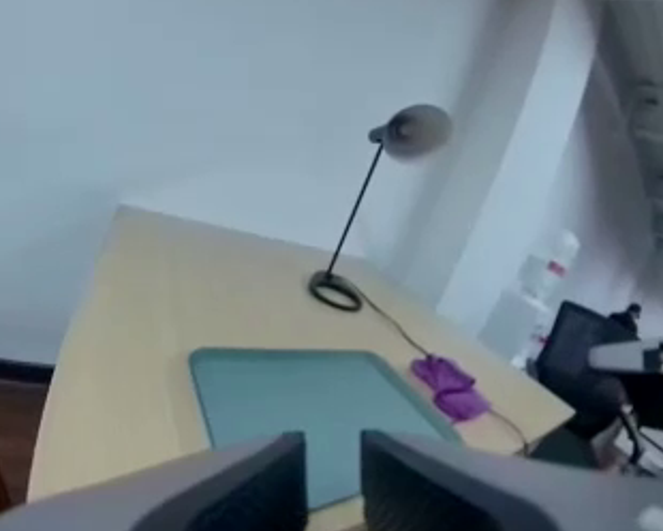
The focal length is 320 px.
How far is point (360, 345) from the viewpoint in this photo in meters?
0.640

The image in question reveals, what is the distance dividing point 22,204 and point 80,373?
2.664ft

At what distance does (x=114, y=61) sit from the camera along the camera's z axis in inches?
28.00

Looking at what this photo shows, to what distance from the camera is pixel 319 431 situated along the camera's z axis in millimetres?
377

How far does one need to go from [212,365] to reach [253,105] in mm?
865

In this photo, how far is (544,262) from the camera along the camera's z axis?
1962 millimetres

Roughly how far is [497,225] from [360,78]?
92.5cm

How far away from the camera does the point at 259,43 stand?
35.44 inches

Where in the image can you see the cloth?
[450, 384]

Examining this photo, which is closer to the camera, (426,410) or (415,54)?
(426,410)

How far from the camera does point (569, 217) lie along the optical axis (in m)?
2.396

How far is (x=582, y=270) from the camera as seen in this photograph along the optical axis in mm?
3024

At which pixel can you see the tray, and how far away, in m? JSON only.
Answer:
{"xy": [294, 392], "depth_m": 0.434}

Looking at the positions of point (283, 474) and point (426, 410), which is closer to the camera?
point (283, 474)

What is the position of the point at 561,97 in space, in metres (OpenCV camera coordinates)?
(1.242, -0.907, 1.446)

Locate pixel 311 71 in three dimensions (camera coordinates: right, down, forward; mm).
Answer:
(-62, -667, 1017)

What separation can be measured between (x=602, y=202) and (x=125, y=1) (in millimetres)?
3909

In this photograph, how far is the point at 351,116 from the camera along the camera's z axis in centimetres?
115.9
